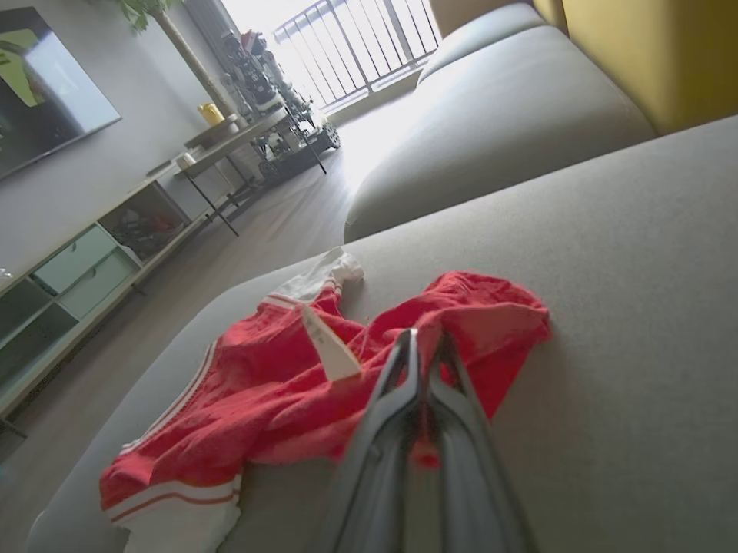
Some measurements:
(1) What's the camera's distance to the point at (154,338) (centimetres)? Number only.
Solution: 179.0
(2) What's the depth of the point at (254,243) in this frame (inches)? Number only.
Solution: 81.2
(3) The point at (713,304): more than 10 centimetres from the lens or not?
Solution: Yes.
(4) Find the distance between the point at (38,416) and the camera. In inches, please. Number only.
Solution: 72.4
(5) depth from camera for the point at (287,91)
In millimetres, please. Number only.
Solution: 2627
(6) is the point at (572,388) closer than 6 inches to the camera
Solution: No.
